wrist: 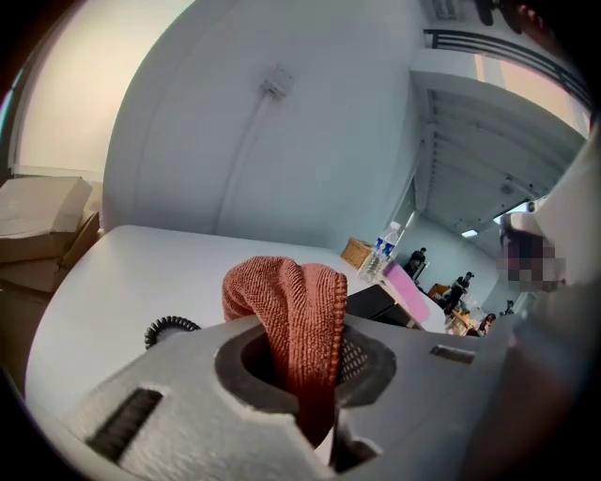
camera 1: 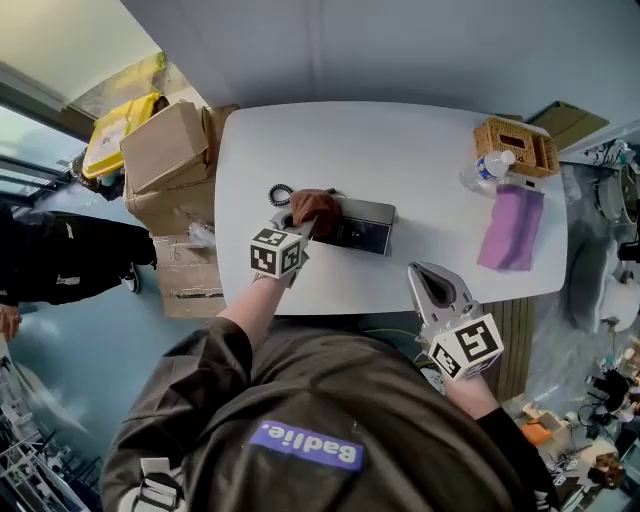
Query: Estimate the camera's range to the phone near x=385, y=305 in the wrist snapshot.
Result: 18.1 cm
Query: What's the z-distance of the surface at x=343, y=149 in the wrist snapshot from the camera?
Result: 61.5 cm
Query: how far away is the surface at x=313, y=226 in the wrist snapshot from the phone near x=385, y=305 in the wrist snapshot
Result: 60.5 cm
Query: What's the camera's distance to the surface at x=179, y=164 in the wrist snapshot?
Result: 28.3 cm
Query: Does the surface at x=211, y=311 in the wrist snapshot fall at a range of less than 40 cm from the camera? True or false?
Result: true
